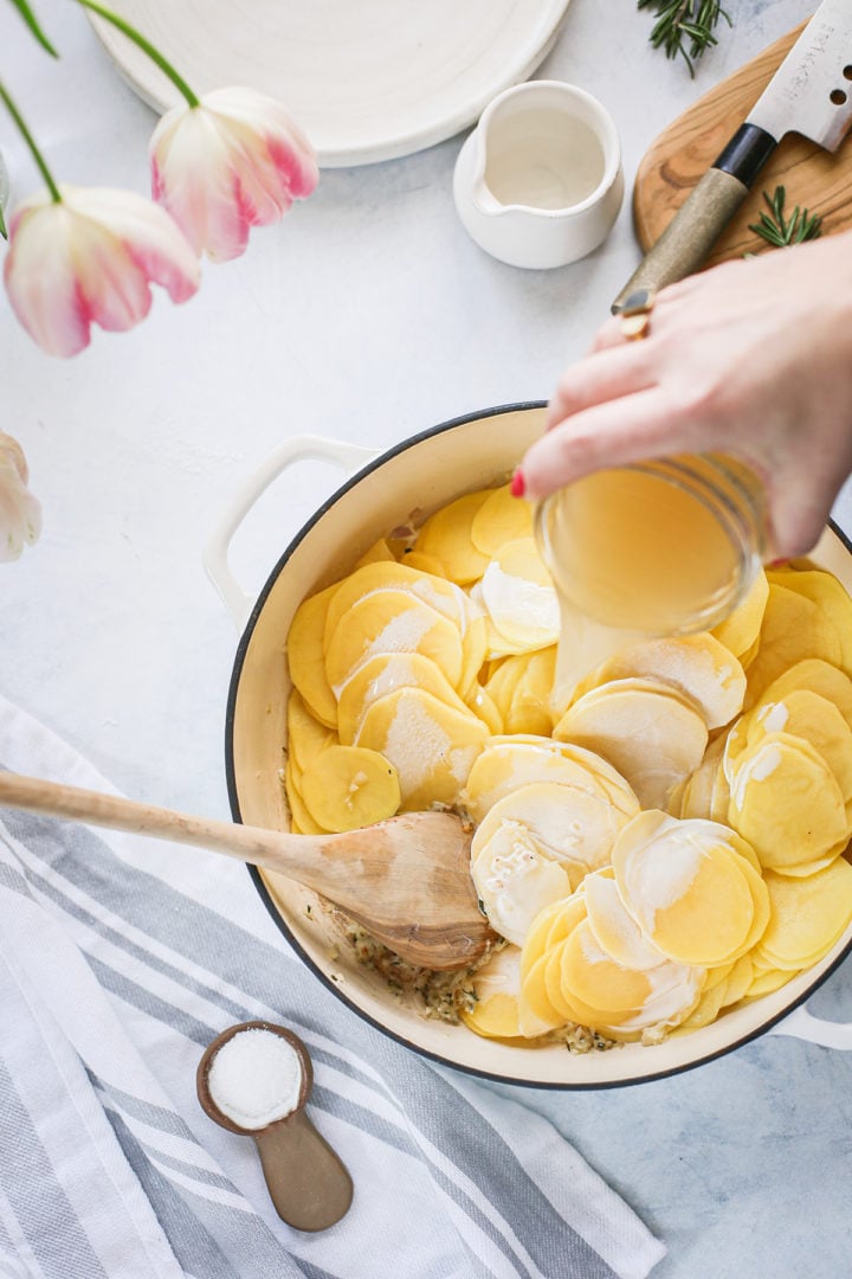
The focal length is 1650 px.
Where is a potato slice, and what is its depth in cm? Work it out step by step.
Position in the image: (682, 673)
Edges: (610, 657), (744, 687)
Size in the image = sqrt((744 - 610)^2 + (687 - 657)^2) = 137 px
Actual size ≈ 5.8 cm
Depth = focal length * actual size / size in the image = 1650 * 5.8 / 137 = 69.9 cm
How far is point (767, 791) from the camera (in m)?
0.676
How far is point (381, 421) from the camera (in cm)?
78.9
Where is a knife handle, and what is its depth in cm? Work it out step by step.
Position in the image: (703, 213)
Edges: (615, 313), (766, 132)
Size in the image = sqrt((766 - 615)^2 + (313 - 132)^2) = 236 px
Actual size ≈ 10.3 cm
Depth = focal length * actual size / size in the image = 1650 * 10.3 / 236 = 72.0 cm
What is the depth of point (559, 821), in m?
0.693
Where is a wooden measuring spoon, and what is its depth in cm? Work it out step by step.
Position in the image: (288, 1145)
Edges: (226, 1029), (331, 1225)
Size in the image = sqrt((331 - 226)^2 + (1225 - 1029)^2) = 222 px
Actual size ≈ 10.0 cm
Depth = focal length * actual size / size in the image = 1650 * 10.0 / 222 = 74.3 cm
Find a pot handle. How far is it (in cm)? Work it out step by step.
Position in the image: (250, 499)
Edges: (211, 580), (323, 441)
Size in the image = sqrt((323 - 211)^2 + (580 - 441)^2) = 179 px
Actual size ≈ 7.6 cm
Depth = focal length * actual size / size in the image = 1650 * 7.6 / 179 = 70.1 cm
